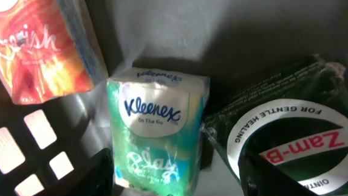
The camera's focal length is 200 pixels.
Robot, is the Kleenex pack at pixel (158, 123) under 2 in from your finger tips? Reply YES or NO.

YES

